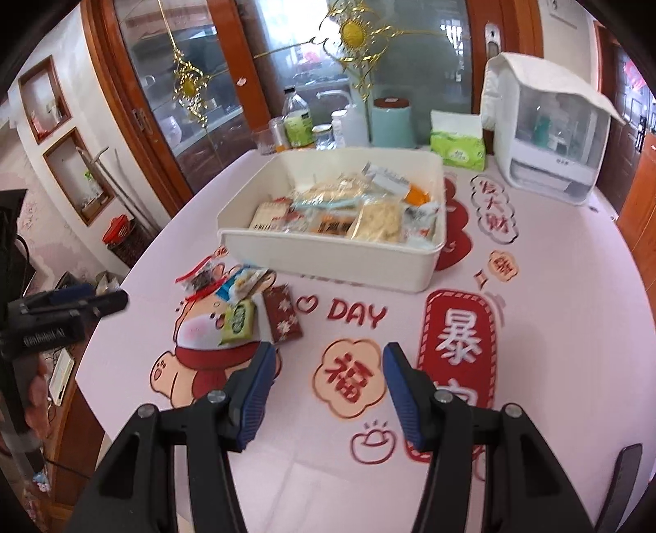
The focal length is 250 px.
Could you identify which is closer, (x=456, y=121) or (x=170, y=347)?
(x=170, y=347)

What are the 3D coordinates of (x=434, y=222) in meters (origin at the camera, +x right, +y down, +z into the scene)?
(0.141, -0.080, 0.307)

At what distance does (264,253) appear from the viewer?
13.03 inches

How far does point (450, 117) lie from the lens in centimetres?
43.8

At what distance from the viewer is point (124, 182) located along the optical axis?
1.046 meters

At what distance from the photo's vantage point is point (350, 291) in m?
0.320

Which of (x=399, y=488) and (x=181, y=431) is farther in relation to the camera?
(x=399, y=488)

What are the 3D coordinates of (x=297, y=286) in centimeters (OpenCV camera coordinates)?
(-4.3, 0.6, 34.2)

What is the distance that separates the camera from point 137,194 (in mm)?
1150

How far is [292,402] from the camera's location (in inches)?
9.70

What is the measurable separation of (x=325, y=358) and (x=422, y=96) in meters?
0.650

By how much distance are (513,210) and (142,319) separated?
28.12 inches

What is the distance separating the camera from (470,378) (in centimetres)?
22.2

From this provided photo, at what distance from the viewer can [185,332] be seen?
329 millimetres

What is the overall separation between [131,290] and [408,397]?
575mm

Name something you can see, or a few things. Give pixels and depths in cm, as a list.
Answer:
- green tissue pack [457,149]: 43.7 cm
- red strip [201,277]: 37.1 cm
- green packet [238,322]: 30.2 cm
- pale cracker bag [375,222]: 27.9 cm
- teal canister [391,122]: 47.4 cm
- white bin [328,254]: 28.7 cm

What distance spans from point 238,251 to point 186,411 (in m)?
0.302

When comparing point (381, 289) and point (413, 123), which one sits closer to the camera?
point (381, 289)
